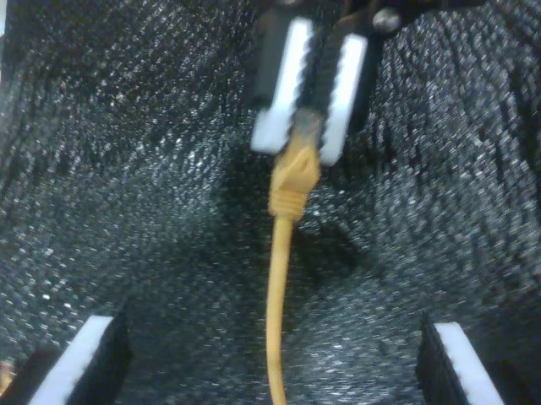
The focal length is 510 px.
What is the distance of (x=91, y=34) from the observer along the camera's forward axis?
17.59 inches

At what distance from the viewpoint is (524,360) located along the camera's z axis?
0.408m

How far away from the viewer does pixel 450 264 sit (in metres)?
0.418

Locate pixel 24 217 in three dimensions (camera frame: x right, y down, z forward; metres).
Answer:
(-0.210, 0.014, 0.433)

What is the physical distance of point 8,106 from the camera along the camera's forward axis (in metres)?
0.443

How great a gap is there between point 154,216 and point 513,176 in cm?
29.8

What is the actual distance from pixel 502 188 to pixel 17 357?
417 mm

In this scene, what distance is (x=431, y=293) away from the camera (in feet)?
1.365

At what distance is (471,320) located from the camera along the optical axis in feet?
1.356

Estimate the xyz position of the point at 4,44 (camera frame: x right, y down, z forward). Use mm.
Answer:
(-236, -136, 449)

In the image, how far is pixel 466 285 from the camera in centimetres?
41.6

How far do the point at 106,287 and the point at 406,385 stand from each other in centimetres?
25.3

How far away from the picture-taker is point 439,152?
0.430 m

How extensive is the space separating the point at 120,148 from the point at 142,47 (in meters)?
0.090

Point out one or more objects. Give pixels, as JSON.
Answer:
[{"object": "cable", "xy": [279, 278]}]
